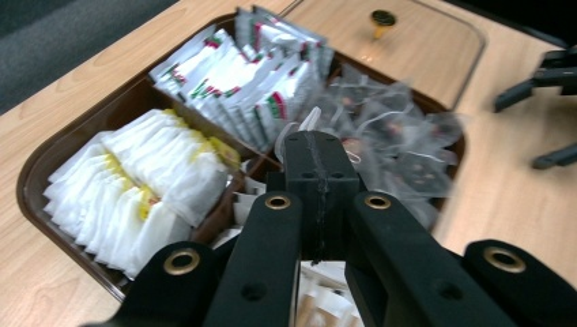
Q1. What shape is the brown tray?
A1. The brown tray is rectangular with rounded corners.

Q2. The point at (71, 288) from the point at (550, 161), distance (metres)?
A2. 0.423

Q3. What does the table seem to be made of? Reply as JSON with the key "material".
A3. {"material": "wood"}

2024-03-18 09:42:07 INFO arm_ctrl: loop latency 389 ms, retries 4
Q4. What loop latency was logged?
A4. 389 ms

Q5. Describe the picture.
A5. A black gripper reaches over a brown divided tray filled with white packets, silvery sachets and see-through mesh bags on a light wooden table.

